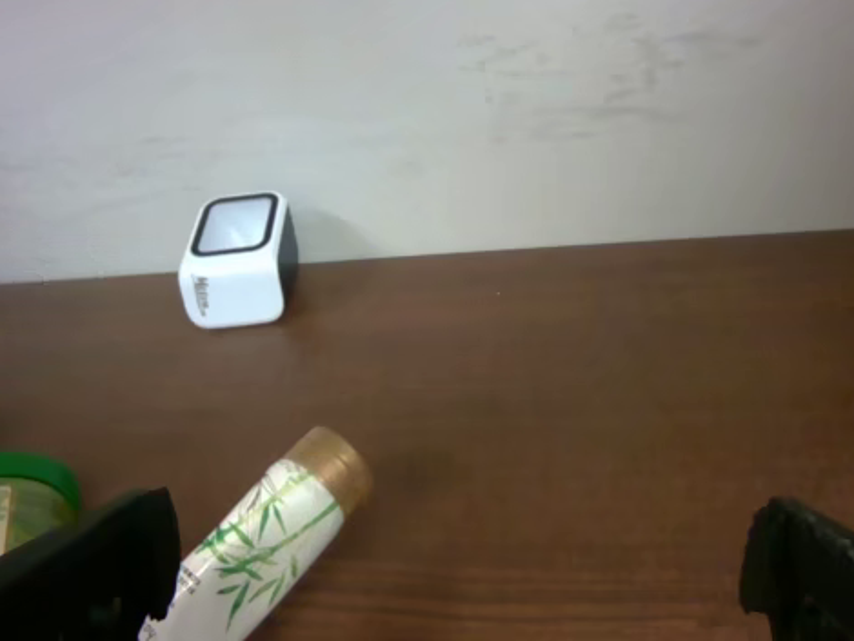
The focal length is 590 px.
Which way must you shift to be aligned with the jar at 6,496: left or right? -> left
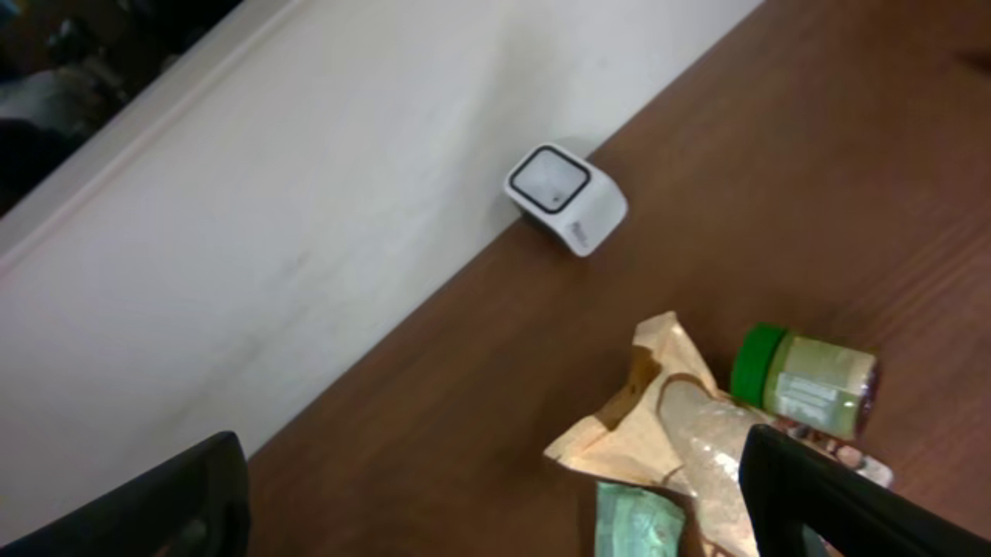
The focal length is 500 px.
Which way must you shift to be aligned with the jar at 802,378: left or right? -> right
